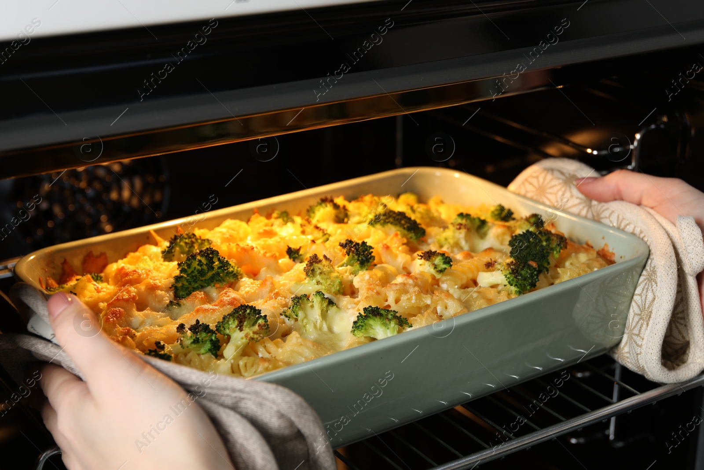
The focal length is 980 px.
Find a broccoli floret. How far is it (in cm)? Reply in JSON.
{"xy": [203, 272], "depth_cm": 53.7}
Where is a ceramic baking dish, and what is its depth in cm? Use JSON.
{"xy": [438, 345], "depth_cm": 48.2}
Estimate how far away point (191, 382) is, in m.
0.417
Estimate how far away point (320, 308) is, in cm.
50.4
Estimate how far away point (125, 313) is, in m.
0.507
